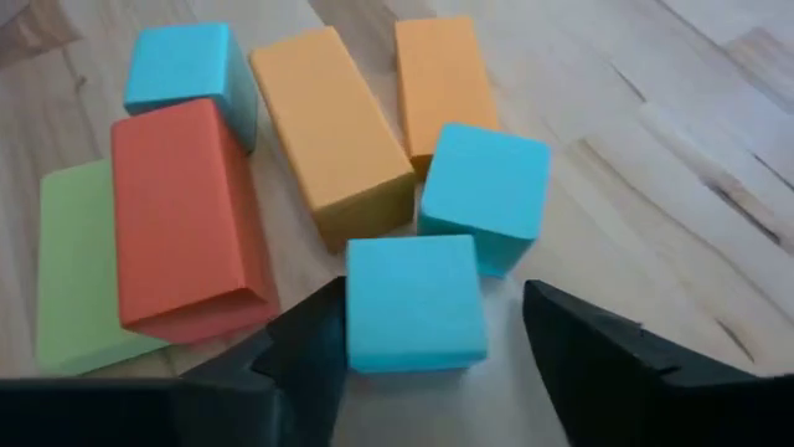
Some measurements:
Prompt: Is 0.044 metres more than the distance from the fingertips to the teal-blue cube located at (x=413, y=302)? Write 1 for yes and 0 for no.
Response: 1

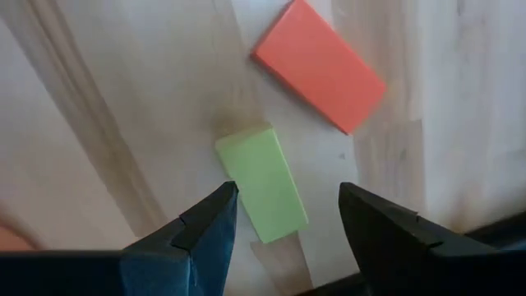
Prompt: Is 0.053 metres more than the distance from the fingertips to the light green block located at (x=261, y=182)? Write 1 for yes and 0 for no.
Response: 1

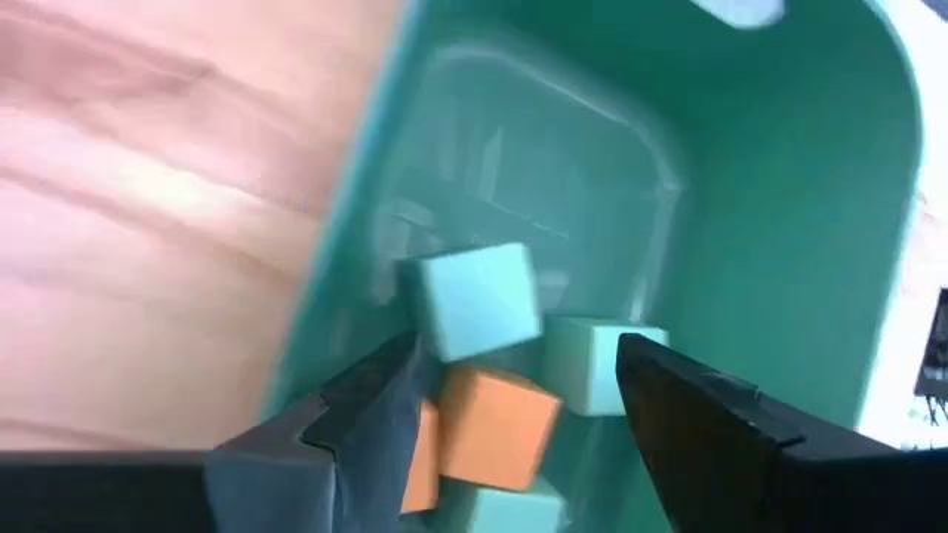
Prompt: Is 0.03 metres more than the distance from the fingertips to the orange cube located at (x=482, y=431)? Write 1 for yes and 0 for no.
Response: 0

